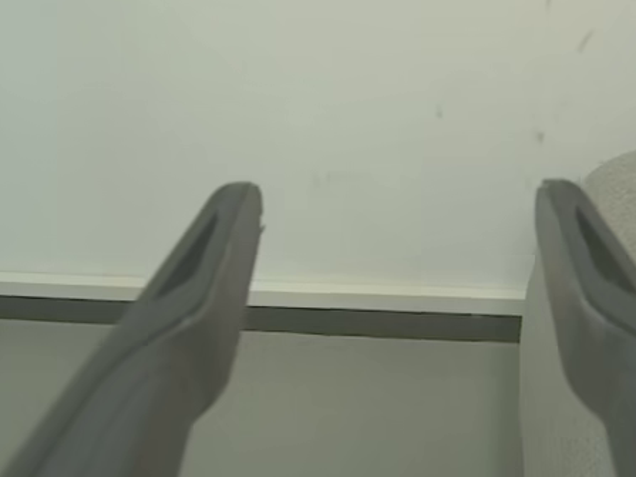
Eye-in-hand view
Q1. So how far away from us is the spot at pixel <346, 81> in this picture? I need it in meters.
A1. From where the picture was taken, the spot at pixel <346, 81> is about 0.611 meters away.

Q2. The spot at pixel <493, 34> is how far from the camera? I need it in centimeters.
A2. The distance between the lens and the spot at pixel <493, 34> is 55.6 centimeters.

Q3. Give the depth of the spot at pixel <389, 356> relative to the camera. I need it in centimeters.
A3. The camera sees the spot at pixel <389, 356> at a depth of 76.7 centimeters.

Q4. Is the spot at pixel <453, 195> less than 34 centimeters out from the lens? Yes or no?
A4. No.

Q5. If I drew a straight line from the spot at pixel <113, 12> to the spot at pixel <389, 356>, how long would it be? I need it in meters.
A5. The Euclidean distance from the spot at pixel <113, 12> to the spot at pixel <389, 356> measures 0.443 meters.

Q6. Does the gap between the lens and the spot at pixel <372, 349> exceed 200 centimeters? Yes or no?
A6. No.

